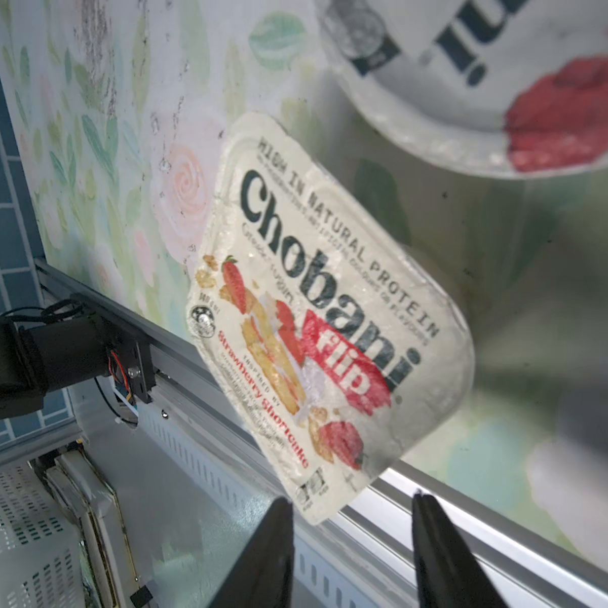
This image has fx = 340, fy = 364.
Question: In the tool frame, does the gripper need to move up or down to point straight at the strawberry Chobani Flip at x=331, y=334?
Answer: Up.

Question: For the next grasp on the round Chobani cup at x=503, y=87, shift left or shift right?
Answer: Right.

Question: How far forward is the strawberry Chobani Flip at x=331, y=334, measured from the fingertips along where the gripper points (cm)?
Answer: Approximately 2.8 cm.

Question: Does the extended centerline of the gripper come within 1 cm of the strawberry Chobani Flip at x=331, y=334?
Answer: No.

